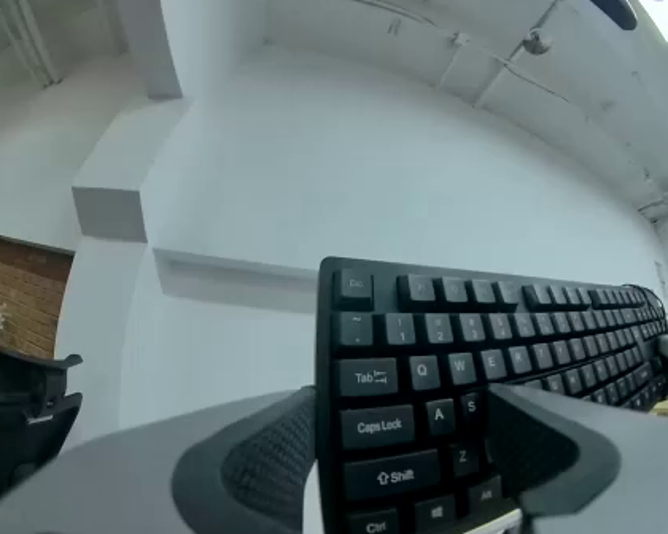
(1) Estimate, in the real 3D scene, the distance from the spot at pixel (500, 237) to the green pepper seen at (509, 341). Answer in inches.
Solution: Not in this picture.
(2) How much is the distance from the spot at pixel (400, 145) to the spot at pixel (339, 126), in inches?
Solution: 12.8
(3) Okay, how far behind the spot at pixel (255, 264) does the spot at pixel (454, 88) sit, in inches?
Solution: 17.1
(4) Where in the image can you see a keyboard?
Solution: (419, 401)
